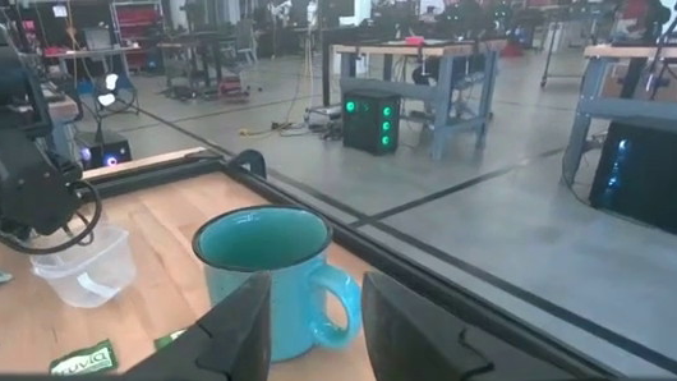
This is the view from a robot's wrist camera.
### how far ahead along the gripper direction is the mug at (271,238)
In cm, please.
26.2 cm

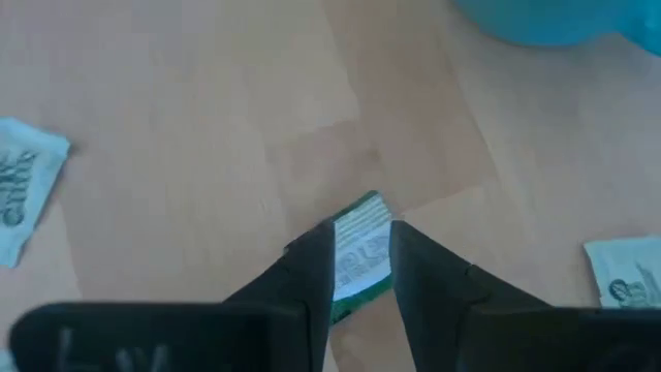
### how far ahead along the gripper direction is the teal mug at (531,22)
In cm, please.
6.0 cm

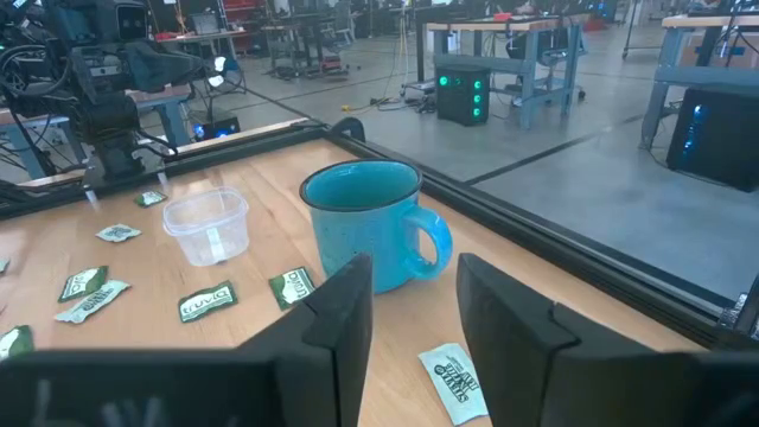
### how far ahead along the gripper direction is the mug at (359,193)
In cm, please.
28.8 cm

